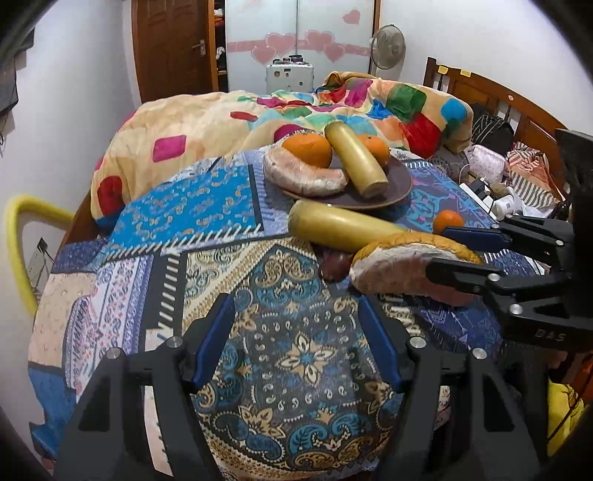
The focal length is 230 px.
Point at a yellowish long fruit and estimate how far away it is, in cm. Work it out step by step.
Pixel: (347, 231)
Edge pixels: (340, 250), (351, 210)
Size in the image = √((351 − 340)² + (250 − 210)²) = 41 px
Real size ≈ 3.6 cm
Distance = focal length × real size ÷ size in the image = 230 × 3.6 ÷ 41 = 20.2 cm
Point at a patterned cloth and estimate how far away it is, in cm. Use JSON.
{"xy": [169, 134], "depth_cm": 48.8}
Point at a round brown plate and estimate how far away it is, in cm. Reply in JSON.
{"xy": [398, 174], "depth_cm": 28.0}
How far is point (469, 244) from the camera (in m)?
0.140
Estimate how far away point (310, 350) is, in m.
0.139
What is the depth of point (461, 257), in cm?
13.2
